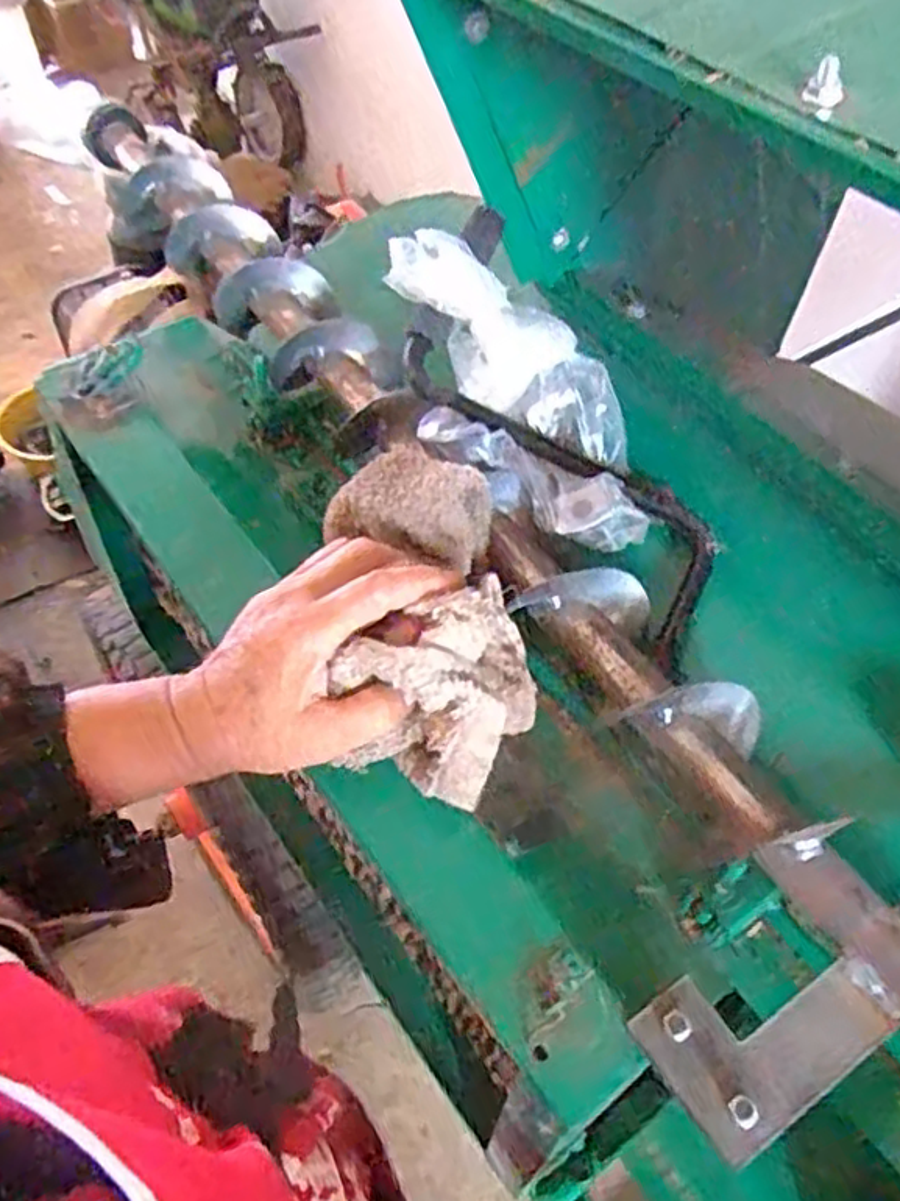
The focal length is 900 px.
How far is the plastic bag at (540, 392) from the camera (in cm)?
50.3
